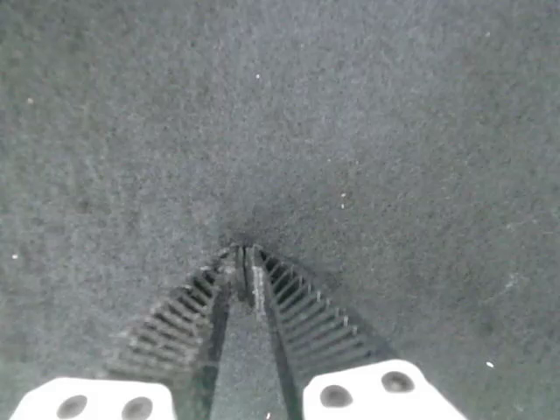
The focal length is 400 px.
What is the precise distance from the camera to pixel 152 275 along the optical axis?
12.0 centimetres

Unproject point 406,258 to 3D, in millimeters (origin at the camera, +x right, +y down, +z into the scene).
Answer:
(41, 17, 125)

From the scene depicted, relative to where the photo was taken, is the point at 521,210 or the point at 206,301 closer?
the point at 206,301

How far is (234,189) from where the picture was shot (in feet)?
0.378

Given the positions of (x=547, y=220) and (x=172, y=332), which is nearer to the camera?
(x=172, y=332)

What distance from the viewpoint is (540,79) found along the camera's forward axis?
11.2cm

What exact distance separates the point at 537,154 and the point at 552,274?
0.041 m

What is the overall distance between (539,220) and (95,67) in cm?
13.7

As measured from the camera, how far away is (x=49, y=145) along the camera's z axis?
10.9 centimetres

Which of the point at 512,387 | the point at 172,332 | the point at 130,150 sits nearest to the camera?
the point at 172,332

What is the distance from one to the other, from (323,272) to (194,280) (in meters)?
0.041

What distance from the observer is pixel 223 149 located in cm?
11.2

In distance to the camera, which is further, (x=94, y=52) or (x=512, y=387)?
(x=512, y=387)

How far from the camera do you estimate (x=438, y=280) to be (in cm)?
12.7

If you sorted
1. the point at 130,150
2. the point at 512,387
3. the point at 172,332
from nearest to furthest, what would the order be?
the point at 172,332, the point at 130,150, the point at 512,387

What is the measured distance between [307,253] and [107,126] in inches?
2.67

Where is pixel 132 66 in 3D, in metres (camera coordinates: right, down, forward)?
(-0.038, -0.036, 0.105)

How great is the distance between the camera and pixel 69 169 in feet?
0.364

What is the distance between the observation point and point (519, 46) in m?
0.110

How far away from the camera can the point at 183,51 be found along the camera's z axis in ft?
0.344

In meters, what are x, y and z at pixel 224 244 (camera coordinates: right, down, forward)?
(-0.015, 0.012, 0.119)

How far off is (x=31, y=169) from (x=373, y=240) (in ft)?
0.329
